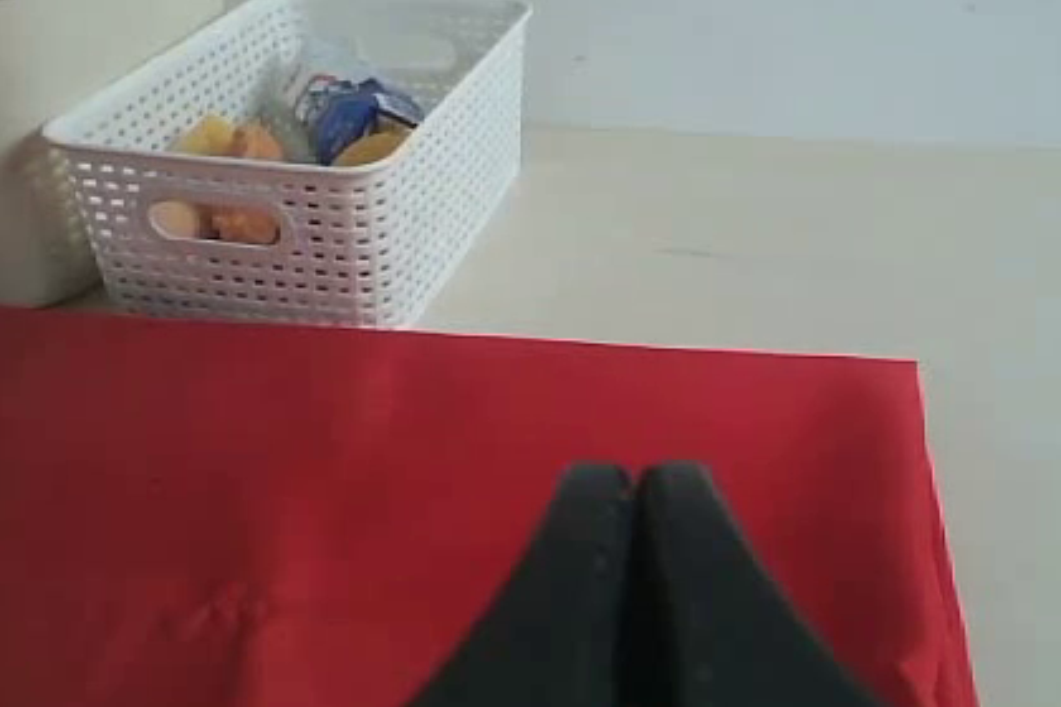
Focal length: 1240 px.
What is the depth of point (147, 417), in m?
0.452
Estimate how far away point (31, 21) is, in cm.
49.2
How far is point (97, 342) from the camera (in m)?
0.491
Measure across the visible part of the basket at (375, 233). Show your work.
Actual size ~ 22.5 cm
Edges: (48, 140), (517, 167)
Size in pixels = sqrt((517 - 48)**2 + (167 - 140)**2) = 470 px
